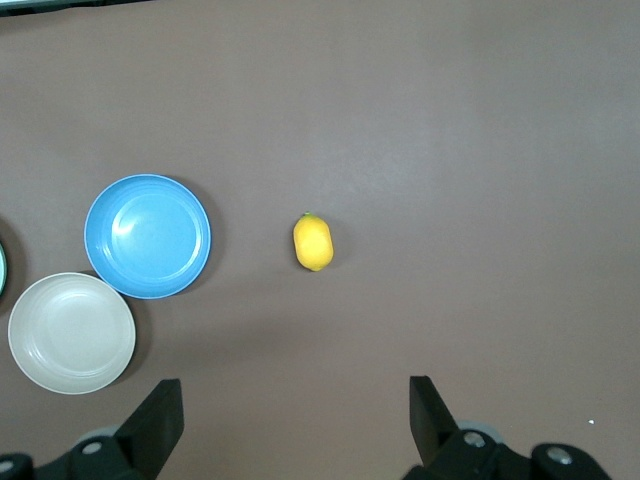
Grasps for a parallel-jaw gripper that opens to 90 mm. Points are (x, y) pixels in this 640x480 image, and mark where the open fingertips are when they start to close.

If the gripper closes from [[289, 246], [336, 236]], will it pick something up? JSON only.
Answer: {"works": true}

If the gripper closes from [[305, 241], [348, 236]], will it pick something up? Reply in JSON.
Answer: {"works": false, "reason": "finger_hits_object"}

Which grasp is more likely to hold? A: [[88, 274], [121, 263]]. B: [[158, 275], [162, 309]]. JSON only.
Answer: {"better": "B", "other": "blocked"}

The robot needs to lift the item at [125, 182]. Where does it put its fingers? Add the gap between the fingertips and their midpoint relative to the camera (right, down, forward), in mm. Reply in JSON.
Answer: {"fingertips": [[154, 282], [156, 303]], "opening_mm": 35, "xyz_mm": [-268, 83, 621]}

